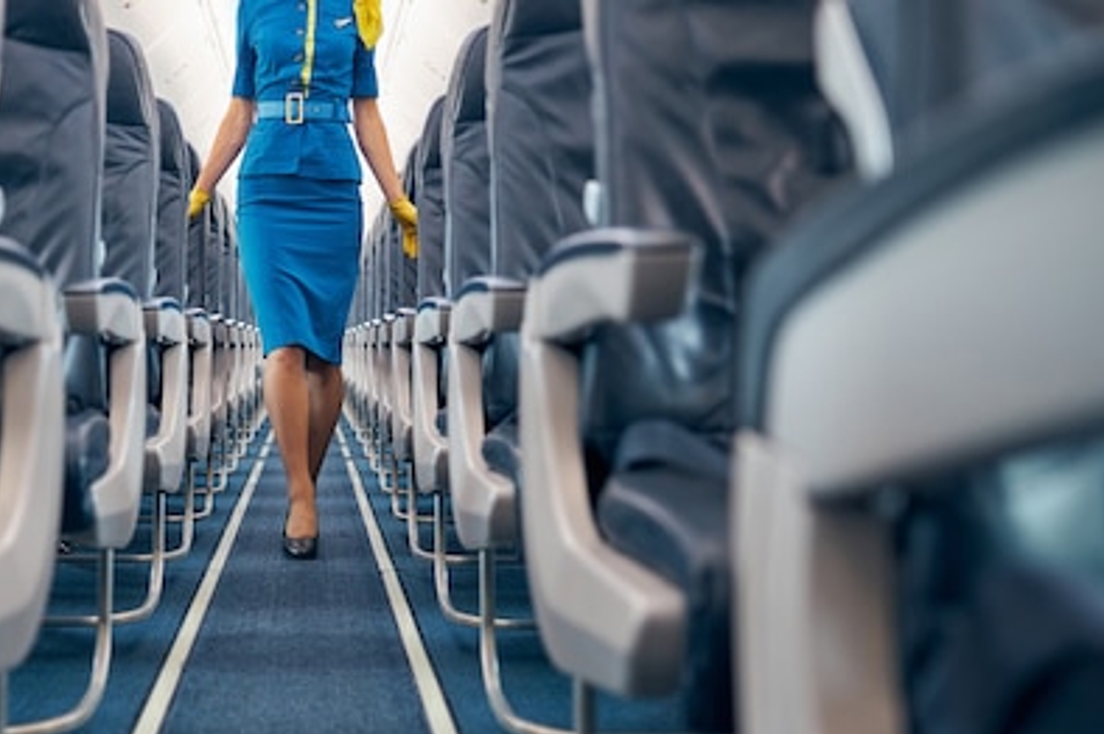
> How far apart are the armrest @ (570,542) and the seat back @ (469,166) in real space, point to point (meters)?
2.26
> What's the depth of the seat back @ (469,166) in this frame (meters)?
3.88
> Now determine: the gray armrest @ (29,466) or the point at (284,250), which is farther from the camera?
point at (284,250)
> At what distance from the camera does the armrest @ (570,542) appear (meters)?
1.75
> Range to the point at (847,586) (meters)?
1.20
